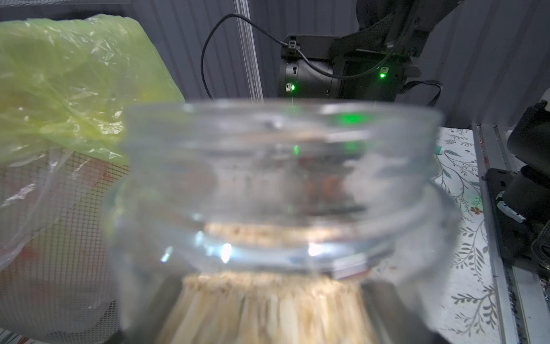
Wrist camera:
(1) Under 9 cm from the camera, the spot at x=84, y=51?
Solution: no
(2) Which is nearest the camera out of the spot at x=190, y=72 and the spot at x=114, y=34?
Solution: The spot at x=114, y=34, by the look of it.
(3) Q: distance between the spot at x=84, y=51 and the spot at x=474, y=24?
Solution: Best guess: 68.7 cm.
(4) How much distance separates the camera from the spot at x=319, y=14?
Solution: The depth is 57.4 cm.
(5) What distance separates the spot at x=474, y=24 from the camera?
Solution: 42.7 cm from the camera.
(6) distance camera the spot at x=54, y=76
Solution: Somewhere near 12.7 cm.
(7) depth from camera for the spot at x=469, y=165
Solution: Around 40.0 cm.
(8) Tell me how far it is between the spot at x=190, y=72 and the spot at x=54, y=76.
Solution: It's about 56.4 cm.
